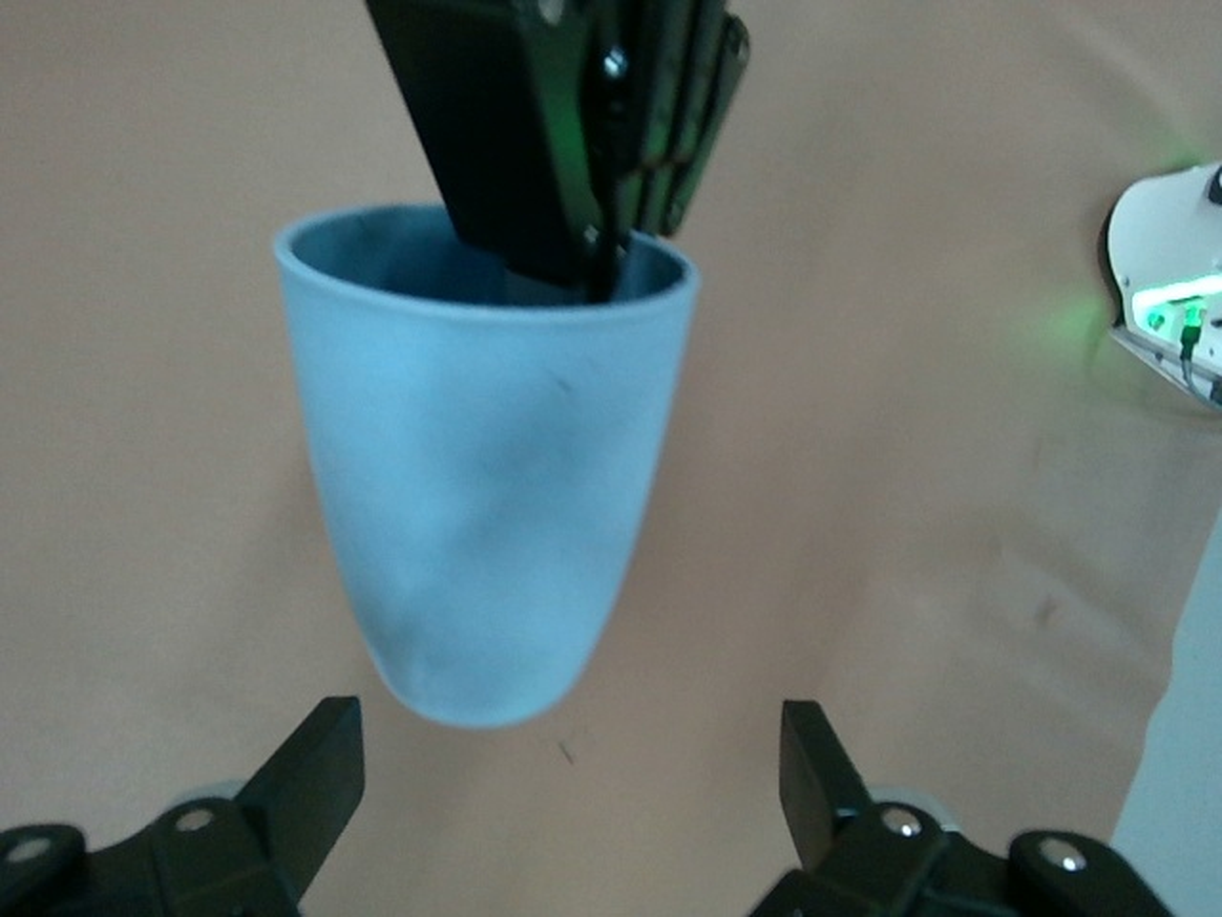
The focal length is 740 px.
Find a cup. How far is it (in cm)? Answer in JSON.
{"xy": [485, 428], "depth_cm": 12.7}
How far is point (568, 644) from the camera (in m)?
0.160
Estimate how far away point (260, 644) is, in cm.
49.3
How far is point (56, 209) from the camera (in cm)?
47.1
